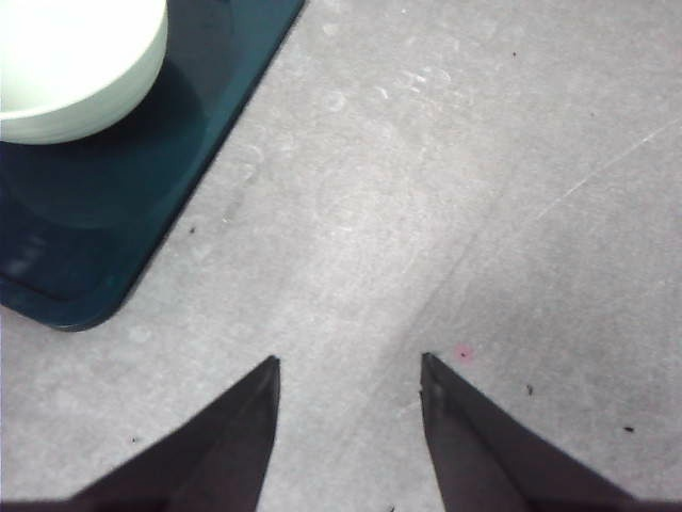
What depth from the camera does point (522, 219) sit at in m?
0.282

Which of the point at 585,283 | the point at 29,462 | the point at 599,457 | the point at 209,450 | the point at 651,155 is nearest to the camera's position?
the point at 209,450

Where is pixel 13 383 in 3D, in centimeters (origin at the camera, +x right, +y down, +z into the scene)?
(-15.7, 6.0, 22.6)

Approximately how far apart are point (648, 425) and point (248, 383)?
23.2 cm

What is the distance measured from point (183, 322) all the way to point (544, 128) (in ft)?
0.800

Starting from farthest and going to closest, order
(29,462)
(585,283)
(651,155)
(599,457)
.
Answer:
(651,155)
(585,283)
(599,457)
(29,462)

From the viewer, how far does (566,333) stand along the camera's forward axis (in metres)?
0.260

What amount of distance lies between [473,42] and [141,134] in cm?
22.1

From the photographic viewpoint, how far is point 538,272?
0.889 feet

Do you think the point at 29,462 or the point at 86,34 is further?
the point at 86,34

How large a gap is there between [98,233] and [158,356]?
7.3cm

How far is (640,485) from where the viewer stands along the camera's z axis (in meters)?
0.236

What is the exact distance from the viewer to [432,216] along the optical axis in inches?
10.92

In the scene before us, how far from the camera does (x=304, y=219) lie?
269mm

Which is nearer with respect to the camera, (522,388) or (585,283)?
(522,388)

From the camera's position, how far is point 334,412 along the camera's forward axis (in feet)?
0.771

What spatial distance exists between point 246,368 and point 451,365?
10.4 cm

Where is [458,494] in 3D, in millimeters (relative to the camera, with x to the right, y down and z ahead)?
(21, 46, 94)

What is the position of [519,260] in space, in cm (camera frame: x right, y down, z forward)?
(9.6, 0.3, 27.3)

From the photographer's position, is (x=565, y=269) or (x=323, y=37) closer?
(x=565, y=269)

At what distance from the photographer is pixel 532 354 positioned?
0.835 feet

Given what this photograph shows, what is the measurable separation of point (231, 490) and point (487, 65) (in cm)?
30.8

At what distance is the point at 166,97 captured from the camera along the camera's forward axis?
0.929ft
